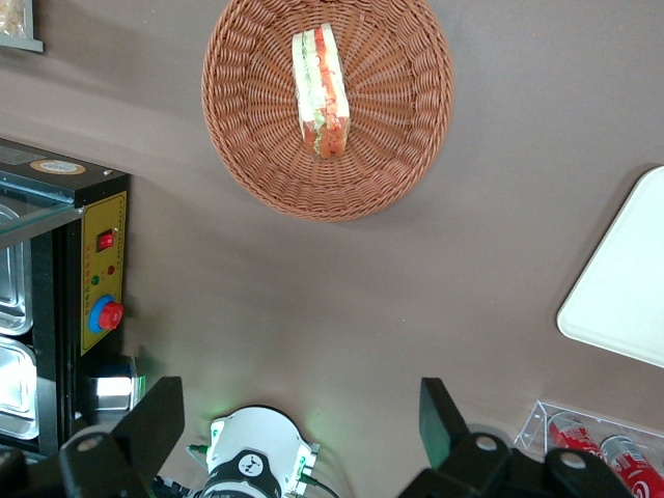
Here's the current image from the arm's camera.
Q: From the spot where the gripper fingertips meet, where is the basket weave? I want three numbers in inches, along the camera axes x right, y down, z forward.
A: (3.1, -12.1, 12.3)
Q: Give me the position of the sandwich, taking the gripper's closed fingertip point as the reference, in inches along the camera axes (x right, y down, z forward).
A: (0.1, -7.7, 9.5)
